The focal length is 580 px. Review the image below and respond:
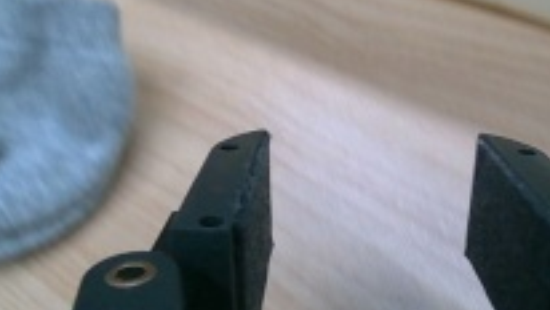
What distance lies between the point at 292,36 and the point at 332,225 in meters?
0.066

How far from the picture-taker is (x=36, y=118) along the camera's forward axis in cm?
15.9

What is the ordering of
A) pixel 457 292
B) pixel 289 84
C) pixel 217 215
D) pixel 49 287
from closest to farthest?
1. pixel 217 215
2. pixel 457 292
3. pixel 49 287
4. pixel 289 84

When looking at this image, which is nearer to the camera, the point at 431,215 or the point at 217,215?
the point at 217,215

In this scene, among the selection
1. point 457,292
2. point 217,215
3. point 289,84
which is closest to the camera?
point 217,215

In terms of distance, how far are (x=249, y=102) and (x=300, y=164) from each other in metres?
0.027

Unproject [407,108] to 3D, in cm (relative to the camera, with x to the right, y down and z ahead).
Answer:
(3.5, -1.2, 15.0)

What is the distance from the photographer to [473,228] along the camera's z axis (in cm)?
10.4

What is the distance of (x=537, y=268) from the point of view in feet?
0.248

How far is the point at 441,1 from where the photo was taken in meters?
0.170

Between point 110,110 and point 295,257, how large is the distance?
65mm

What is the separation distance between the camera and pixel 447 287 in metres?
0.120

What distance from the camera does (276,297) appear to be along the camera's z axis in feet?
0.418

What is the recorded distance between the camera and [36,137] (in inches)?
6.17

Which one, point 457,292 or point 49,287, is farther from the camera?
point 49,287

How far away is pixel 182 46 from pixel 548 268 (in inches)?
5.32

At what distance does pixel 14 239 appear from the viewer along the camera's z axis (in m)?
0.147

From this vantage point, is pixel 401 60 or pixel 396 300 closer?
pixel 396 300

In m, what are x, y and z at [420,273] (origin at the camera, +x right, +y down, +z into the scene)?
(0.032, 0.026, 0.123)

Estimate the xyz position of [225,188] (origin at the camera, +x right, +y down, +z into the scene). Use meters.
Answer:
(-0.007, 0.005, 0.083)

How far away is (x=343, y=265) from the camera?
0.422 feet

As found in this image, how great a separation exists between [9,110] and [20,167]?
0.057 ft

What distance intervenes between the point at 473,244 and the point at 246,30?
10.1cm
